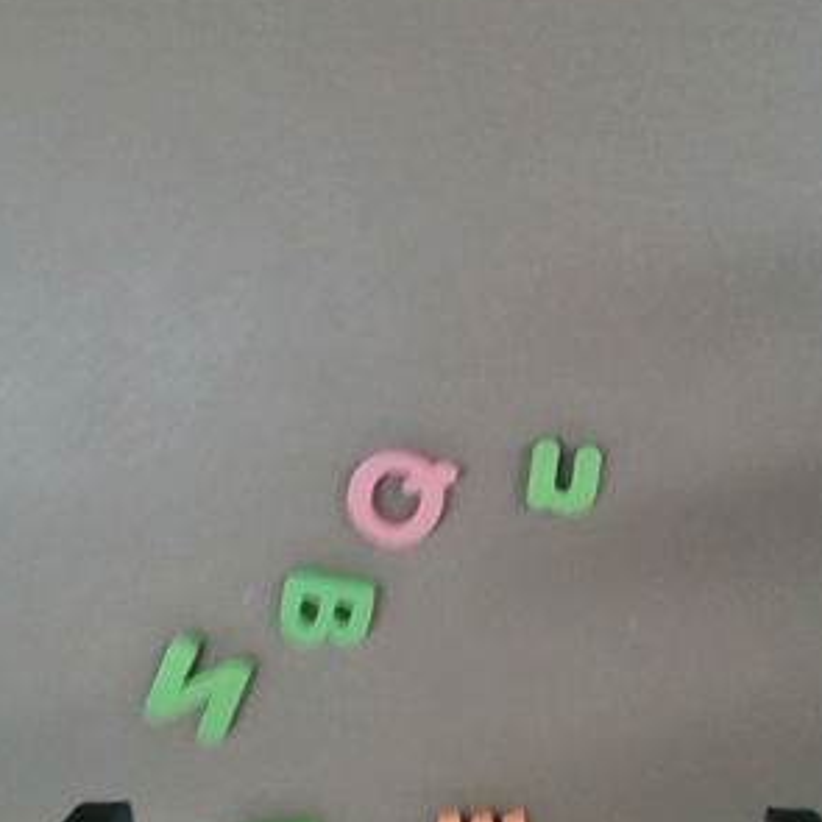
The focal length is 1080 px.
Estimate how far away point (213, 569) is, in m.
0.383
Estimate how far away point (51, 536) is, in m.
0.381
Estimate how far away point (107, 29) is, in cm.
35.8
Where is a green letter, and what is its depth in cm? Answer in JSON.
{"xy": [324, 608], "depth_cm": 37.7}
